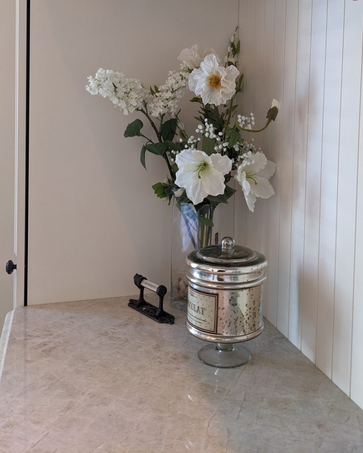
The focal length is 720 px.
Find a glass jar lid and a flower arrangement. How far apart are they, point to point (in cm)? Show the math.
Glass jar lid: pixel (227, 255), depth ≈ 134.0 cm
Flower arrangement: pixel (212, 130), depth ≈ 143.4 cm
Offset across the image ≈ 24.5 cm
Depth offset = 143.4 - 134.0 = 9.4 cm
Distance = √(offset across the image² + depth offset²) = √(24.5² + 9.4²) = 26.2 cm
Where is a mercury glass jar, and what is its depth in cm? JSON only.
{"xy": [225, 300], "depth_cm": 131.7}
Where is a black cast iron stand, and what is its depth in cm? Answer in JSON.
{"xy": [148, 305], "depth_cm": 161.0}
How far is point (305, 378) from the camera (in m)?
1.30
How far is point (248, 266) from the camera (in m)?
1.32
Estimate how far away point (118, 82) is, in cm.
149.9
